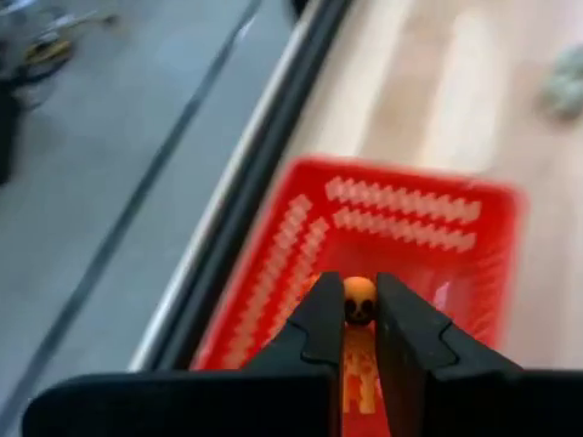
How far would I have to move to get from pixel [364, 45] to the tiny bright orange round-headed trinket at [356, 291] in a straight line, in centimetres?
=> 27.0 cm.
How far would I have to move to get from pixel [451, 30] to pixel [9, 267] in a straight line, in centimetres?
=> 187.5 cm.
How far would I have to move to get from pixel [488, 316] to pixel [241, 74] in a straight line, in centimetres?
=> 173.4 cm.
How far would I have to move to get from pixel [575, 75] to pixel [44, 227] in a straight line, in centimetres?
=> 189.2 cm.
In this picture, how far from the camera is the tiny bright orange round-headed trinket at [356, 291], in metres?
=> 0.098 m.
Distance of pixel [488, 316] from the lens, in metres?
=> 0.145 m.
